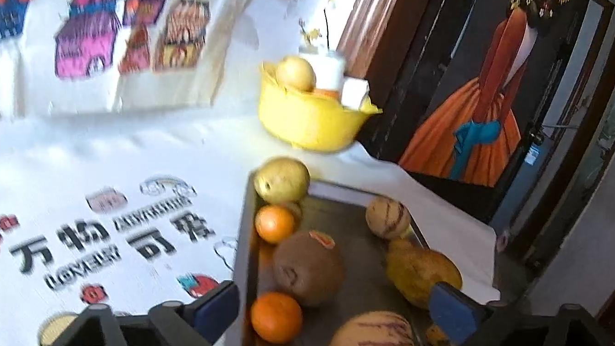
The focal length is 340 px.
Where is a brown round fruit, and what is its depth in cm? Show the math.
Location: (308, 268)
Endpoints: (276, 246), (340, 286)
Span in the image = √((340 − 276)² + (286 − 246)²) = 75 px
Real span ≈ 5.4 cm
Depth = focal length × real span / span in the image = 340 × 5.4 / 75 = 24.5 cm
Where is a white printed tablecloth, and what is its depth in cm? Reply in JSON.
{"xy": [79, 183], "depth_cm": 25.6}
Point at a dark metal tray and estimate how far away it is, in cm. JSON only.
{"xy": [359, 220], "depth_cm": 40.3}
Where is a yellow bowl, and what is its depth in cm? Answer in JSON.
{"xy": [308, 117], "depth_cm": 48.7}
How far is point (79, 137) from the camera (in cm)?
30.8
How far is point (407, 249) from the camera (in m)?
0.302
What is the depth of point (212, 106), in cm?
51.1
